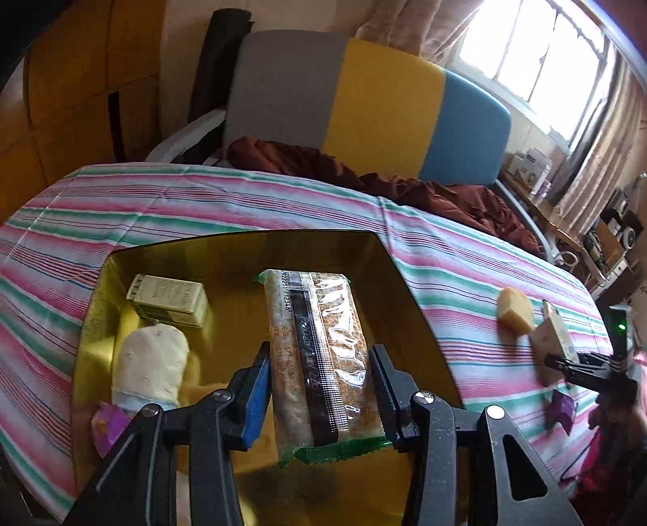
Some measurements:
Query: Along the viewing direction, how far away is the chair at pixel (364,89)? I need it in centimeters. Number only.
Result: 63.9
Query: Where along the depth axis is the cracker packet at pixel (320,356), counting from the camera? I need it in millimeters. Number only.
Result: 101
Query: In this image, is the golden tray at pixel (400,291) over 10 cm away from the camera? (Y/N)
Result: Y
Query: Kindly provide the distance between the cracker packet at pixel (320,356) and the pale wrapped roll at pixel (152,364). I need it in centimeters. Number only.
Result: 11.8
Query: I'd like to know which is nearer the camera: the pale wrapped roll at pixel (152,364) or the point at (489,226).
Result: pale wrapped roll at pixel (152,364)
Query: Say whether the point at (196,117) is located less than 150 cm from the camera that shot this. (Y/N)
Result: Y
